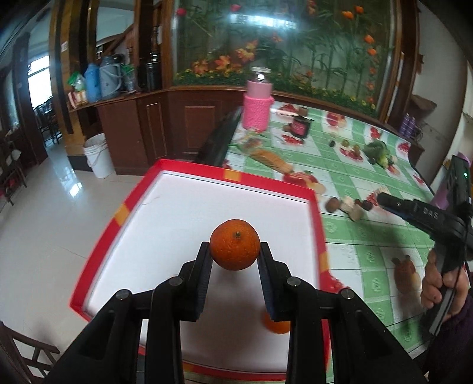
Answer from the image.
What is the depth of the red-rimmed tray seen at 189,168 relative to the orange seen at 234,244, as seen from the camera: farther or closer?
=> farther
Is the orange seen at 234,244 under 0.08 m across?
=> yep
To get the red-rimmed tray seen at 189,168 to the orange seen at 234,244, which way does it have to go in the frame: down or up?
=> down
